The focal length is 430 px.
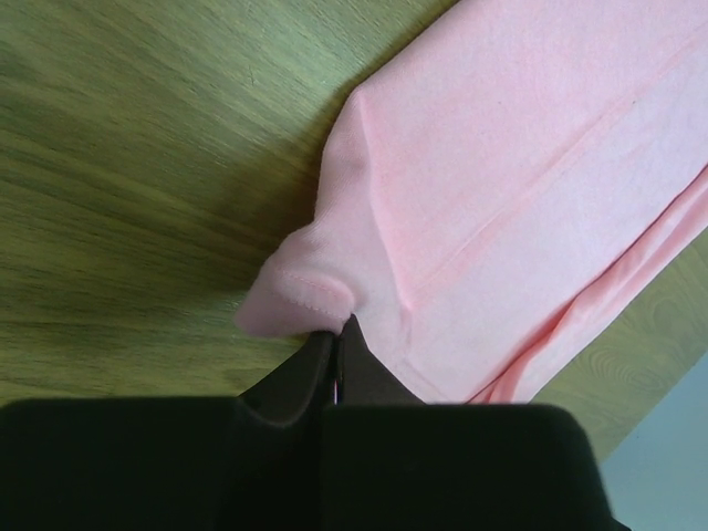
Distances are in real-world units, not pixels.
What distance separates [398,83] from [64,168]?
9.3cm

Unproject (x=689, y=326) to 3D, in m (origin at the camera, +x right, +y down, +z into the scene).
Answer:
(0.394, 0.067, 0.507)

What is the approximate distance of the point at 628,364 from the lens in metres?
0.453

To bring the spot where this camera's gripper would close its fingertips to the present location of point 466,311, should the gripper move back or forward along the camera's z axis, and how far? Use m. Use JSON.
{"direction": "forward", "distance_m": 0.077}

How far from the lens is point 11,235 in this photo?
102mm

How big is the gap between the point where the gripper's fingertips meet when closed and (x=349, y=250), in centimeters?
2.6

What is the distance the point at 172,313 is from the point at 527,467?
0.127m

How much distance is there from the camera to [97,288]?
4.69 inches

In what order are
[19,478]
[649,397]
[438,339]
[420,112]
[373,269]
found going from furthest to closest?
[649,397]
[438,339]
[373,269]
[420,112]
[19,478]

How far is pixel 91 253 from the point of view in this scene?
113 mm

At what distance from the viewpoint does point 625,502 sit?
27.04 inches

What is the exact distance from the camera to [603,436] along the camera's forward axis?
0.583m

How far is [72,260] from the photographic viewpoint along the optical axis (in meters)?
0.112

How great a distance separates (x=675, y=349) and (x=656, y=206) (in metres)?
0.355

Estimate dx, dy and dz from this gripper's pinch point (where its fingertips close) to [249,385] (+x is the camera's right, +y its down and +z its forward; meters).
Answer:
(-0.036, 0.027, 0.022)

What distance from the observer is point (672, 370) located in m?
0.584

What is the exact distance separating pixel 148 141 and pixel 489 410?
4.13 inches

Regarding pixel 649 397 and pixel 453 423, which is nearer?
pixel 453 423

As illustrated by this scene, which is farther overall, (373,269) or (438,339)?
(438,339)

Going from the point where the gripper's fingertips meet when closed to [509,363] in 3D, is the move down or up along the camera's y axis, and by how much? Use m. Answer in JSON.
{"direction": "down", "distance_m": 0.042}

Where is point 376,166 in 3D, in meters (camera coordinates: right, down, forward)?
(0.007, -0.036, 0.148)

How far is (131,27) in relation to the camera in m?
0.093

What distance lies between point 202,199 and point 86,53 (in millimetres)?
42

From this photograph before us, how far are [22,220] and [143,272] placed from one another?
0.031 m

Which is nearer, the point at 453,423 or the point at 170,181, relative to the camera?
the point at 453,423

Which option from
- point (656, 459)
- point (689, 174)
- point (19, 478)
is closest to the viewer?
point (19, 478)

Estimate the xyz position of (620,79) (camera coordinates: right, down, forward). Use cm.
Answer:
(11.5, -8.4, 18.7)
